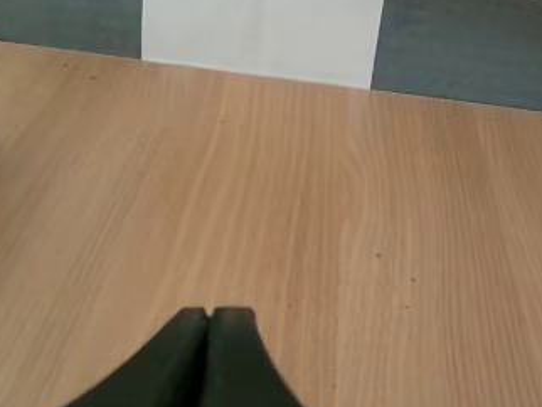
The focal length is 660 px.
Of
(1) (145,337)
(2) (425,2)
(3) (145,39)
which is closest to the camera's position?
(1) (145,337)

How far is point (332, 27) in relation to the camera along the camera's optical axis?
0.419 m

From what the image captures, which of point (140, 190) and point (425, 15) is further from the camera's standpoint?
point (425, 15)

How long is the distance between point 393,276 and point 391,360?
48 mm

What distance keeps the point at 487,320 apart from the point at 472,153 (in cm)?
13.1

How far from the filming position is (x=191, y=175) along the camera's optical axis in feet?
1.141

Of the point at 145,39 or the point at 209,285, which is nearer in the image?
the point at 209,285

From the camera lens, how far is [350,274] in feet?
0.990

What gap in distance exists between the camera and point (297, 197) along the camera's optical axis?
341 millimetres

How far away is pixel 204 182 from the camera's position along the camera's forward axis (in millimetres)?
345

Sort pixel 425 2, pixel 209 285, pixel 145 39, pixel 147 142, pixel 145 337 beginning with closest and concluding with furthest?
pixel 145 337 → pixel 209 285 → pixel 147 142 → pixel 425 2 → pixel 145 39

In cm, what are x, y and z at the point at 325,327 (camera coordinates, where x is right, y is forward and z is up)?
(2.3, 27.7, -5.1)

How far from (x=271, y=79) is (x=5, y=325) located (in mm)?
238

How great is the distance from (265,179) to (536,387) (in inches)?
6.53

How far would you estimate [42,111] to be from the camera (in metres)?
0.383

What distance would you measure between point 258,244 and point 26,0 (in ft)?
0.819

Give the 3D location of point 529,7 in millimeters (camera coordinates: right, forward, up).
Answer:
(158, 386, 120)

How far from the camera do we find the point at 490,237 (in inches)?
12.95

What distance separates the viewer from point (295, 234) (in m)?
0.319

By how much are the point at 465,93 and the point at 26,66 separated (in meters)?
0.290

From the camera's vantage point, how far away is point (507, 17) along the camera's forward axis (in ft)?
1.291

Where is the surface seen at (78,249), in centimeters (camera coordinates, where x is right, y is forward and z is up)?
(-8.7, 29.9, -2.1)

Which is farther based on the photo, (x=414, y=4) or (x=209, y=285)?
(x=414, y=4)
